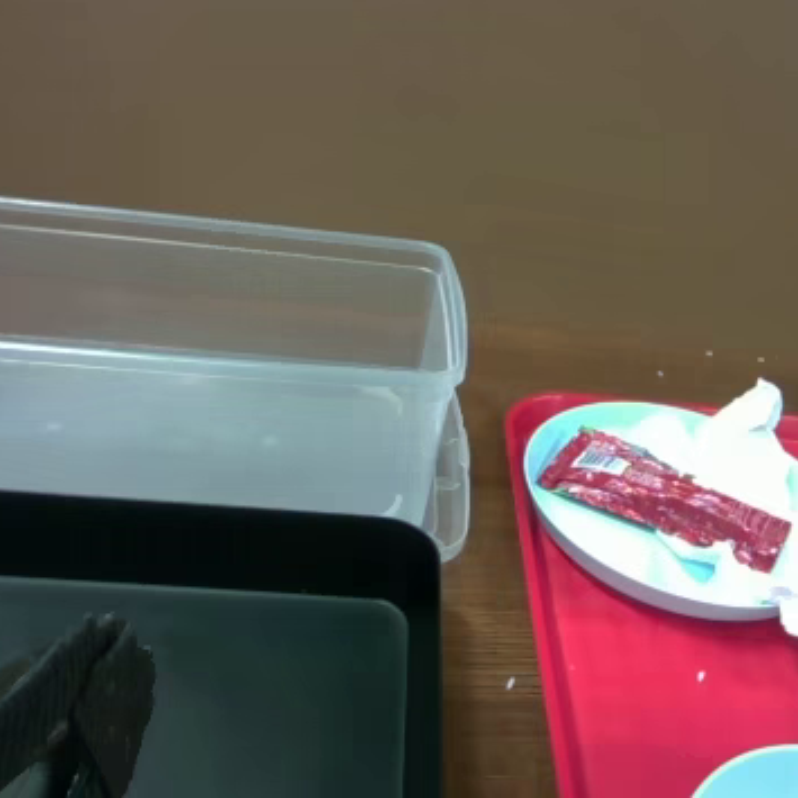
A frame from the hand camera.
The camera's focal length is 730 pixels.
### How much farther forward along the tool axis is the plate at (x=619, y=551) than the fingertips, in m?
0.237

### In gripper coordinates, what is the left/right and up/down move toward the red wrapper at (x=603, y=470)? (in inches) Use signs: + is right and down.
+2.3, +5.8

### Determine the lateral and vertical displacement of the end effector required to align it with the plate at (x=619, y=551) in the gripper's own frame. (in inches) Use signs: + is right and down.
+2.5, +6.7

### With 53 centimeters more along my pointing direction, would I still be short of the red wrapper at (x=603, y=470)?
nope

